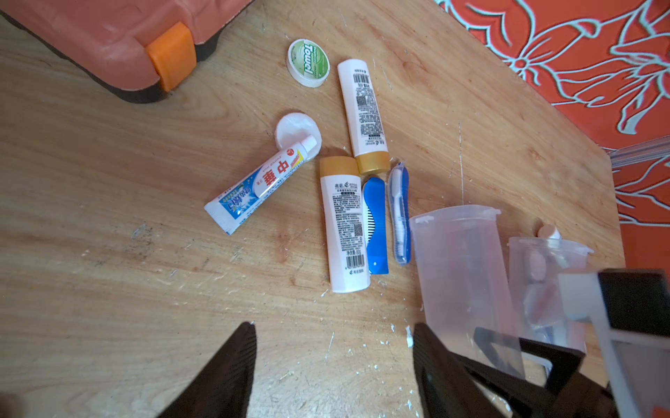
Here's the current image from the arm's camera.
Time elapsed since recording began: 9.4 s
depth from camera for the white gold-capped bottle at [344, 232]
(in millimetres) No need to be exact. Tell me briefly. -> Maybe 215 mm.
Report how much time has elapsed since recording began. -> 9.4 s have elapsed since recording began.
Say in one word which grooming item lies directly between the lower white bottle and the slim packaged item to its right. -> Comb
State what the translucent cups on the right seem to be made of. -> Clear plastic
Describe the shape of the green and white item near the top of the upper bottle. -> Round and flat
